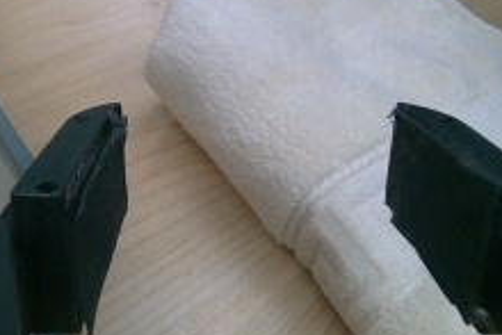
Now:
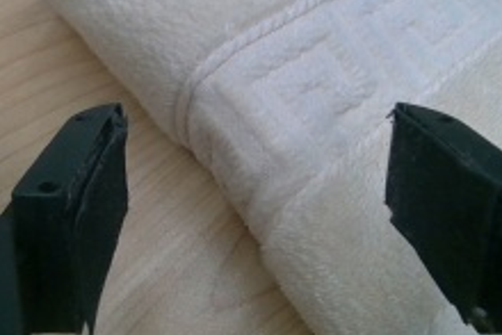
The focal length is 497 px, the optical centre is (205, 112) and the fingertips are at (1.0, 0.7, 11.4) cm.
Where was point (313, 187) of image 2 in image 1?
[406, 294]
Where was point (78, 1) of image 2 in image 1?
[212, 126]
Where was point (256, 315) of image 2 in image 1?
out of view
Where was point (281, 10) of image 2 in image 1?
[375, 148]
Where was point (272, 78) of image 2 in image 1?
[371, 204]
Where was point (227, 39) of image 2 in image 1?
[336, 171]
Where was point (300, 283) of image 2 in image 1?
out of view
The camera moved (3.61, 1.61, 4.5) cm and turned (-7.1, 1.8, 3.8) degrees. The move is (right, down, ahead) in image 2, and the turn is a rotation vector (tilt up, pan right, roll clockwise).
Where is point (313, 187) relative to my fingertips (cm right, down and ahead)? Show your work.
In image 1: (406, 294)
Lens distortion: small
With the camera's turn undone = (406, 294) rotated by (7.1, -1.8, -3.8) degrees = (391, 213)
Parallax in x = 391 − 313 = 78 px
Pixels from centre = 391 − 205 = 186 px
Depth = (focal length × move right − pixels from centre × move ahead) / parallax = (497 × 3.61 − 186 × 4.5) / 78 = (1794.17 − 837) / 78 = 957.17 / 78 = 12.3 cm
Right of the camera = (x − centre x) × depth / focal length = (313 − 205) × 12.3 / 497 = 2.7 cm
Down from the camera = (y − centre y) × depth / focal length = (187 − 112) × 12.3 / 497 = 1.9 cm
From the fingertips = (right, down, depth) − fingertips = (2.7, 1.9, 12.3) − (1.0, 0.7, 11.4) = (1.7, 1.2, 0.9) cm
Would closing now pinch that exact spot? maybe
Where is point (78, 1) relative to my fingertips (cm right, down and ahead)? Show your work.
In image 1: (212, 126)
Lens distortion: small
With the camera's turn undone = (212, 126) rotated by (7.1, -1.8, -3.8) degrees = (195, 64)
Parallax in x = 195 − 78 = 117 px
Pixels from centre = 195 − 205 = -10 px
Depth = (focal length × move right − pixels from centre × move ahead) / parallax = (497 × 3.61 − (-10) × 4.5) / 117 = (1794.17 − (-45)) / 117 = 1839.17 / 117 = 15.7 cm
Right of the camera = (x − centre x) × depth / focal length = (78 − 205) × 15.7 / 497 = -4.0 cm
Down from the camera = (y − centre y) × depth / focal length = (1 − 112) × 15.7 / 497 = -3.5 cm
From the fingertips = (right, down, depth) − fingertips = (-4.0, -3.5, 15.7) − (1.0, 0.7, 11.4) = (-5.0, -4.2, 4.3) cm
Would closing now pinch that exact spot? no
